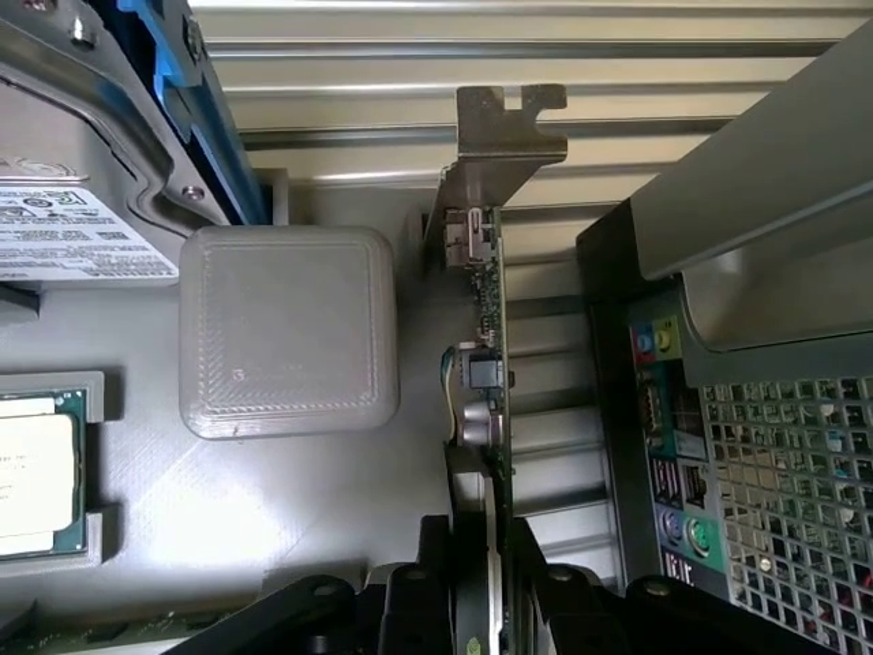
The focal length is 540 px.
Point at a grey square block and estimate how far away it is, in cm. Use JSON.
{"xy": [288, 335], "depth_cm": 7.1}
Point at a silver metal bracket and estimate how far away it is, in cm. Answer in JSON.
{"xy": [504, 143], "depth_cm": 10.2}
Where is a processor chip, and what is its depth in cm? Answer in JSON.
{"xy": [34, 478], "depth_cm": 17.4}
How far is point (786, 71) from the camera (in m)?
0.269
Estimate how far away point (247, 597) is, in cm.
19.1
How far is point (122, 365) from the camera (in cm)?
19.5
